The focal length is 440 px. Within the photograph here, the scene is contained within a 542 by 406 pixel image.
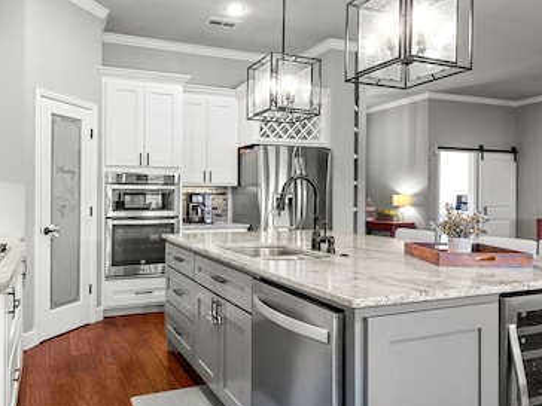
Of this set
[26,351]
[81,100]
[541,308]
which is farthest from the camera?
[81,100]

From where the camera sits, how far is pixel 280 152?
502 cm

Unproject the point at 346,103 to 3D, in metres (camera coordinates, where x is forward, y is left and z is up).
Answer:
(5.45, -0.85, 1.17)

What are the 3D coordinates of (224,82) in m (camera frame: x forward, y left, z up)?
(5.57, 0.62, 1.50)

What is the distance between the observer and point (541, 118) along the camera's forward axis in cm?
838

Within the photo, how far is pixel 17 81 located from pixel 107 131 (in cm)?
100

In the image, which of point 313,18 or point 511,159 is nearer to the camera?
point 313,18

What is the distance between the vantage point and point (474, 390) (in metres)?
1.58

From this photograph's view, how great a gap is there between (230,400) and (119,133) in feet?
9.73

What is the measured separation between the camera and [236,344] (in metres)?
2.15

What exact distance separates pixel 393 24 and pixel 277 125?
305cm

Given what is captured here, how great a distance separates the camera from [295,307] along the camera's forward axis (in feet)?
5.29

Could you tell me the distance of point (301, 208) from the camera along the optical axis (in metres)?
5.00

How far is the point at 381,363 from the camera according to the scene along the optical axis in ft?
4.61

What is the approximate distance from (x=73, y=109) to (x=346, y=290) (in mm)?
3332

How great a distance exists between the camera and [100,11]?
13.7 ft

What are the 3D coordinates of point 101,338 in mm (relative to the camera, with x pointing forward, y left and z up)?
(3659, 1482, -1184)

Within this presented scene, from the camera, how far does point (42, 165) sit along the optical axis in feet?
11.5

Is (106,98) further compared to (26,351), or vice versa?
(106,98)

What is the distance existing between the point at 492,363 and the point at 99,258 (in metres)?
3.54

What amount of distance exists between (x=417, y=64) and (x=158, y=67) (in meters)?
3.60

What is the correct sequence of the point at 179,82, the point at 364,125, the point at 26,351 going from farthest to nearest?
the point at 364,125
the point at 179,82
the point at 26,351

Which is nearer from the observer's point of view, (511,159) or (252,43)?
(252,43)
